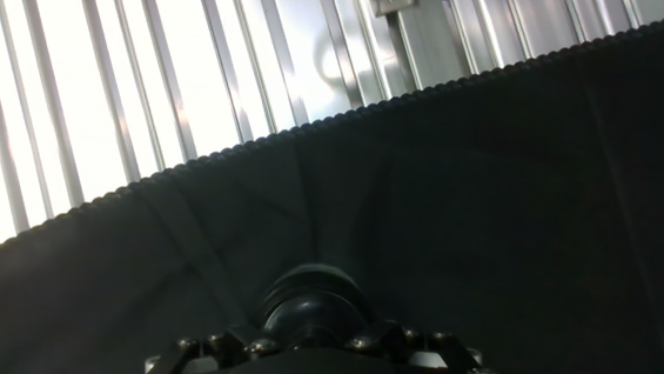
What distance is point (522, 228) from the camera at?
35.8 centimeters
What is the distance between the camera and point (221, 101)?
36.0 centimeters
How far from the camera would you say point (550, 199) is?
35.9 centimeters
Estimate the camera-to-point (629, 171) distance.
36.3 centimeters
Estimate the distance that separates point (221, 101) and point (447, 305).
20.3 centimeters
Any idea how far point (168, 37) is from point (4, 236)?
17.1 centimeters
